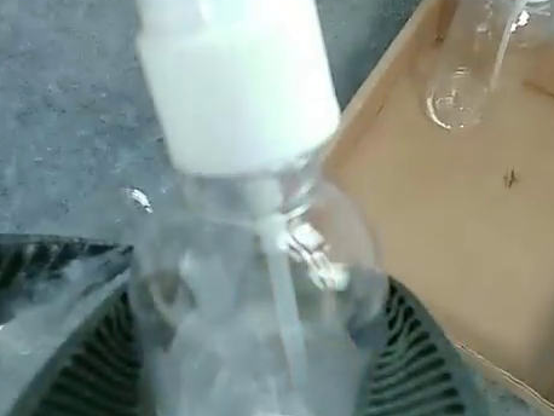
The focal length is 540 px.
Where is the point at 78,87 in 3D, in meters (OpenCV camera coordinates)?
(-0.113, -0.069, 0.310)

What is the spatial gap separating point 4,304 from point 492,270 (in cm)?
21.3

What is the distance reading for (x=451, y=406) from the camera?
8.4 cm

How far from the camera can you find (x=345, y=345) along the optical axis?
0.318 feet

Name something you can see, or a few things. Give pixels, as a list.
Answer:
- see-through bottle (235,271)

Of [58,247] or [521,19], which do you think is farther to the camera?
[521,19]

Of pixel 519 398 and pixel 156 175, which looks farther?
pixel 156 175

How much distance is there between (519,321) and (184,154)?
0.741ft

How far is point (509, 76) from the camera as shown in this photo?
23.8 centimetres

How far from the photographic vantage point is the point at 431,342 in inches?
3.79

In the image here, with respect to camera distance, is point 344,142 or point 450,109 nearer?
point 344,142

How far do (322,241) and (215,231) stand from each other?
0.060 ft

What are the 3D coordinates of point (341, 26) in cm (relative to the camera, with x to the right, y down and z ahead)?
(3.8, -10.7, 31.3)

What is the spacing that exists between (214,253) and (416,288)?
0.19 metres

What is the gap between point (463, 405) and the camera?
0.273 ft

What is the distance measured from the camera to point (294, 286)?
3.53 inches

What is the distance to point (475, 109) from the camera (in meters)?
0.28

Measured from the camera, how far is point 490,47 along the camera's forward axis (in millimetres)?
225
